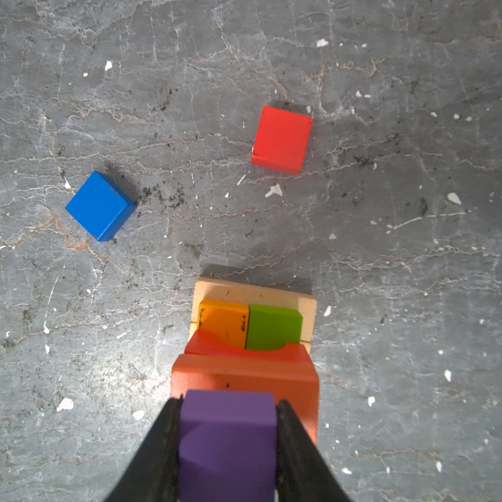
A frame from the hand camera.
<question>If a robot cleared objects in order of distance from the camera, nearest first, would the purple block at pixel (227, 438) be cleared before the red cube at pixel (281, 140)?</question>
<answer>Yes.</answer>
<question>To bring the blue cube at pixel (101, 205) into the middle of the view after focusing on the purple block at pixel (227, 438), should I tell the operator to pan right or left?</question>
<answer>Left.</answer>
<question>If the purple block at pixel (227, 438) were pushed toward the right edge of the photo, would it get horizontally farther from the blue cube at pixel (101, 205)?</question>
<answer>Yes.</answer>
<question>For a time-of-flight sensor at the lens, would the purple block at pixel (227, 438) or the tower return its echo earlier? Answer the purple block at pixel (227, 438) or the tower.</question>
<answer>The purple block.</answer>
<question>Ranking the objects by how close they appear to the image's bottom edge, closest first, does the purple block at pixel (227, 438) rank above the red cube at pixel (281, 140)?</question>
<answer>Yes.</answer>
